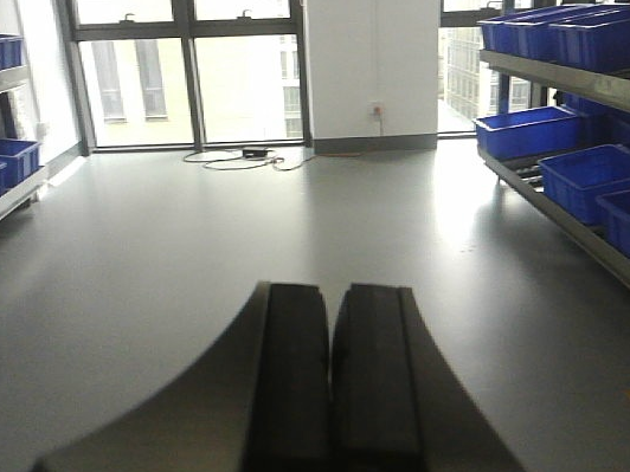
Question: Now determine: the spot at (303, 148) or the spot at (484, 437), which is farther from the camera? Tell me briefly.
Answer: The spot at (303, 148) lies farther out.

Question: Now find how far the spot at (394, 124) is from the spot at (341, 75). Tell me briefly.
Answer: About 1.6 feet.

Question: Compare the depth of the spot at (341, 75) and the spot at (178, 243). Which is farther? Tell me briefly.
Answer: Probably the spot at (341, 75).

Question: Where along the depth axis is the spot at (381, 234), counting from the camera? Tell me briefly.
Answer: It's 8.3 feet away.

